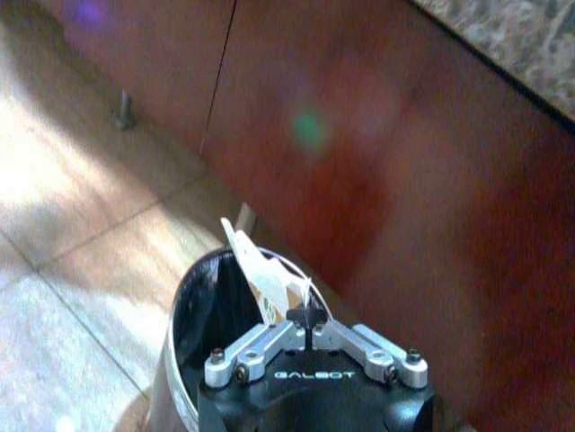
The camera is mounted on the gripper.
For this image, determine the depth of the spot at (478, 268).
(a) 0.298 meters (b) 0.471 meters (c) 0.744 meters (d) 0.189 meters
b
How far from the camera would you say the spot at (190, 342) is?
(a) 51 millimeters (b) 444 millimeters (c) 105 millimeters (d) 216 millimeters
b
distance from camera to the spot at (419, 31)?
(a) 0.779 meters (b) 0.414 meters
b
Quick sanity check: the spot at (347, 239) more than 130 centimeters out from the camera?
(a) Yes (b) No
b
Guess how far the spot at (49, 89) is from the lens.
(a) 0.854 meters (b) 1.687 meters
a
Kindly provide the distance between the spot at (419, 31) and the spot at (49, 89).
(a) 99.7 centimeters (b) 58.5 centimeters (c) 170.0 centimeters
a
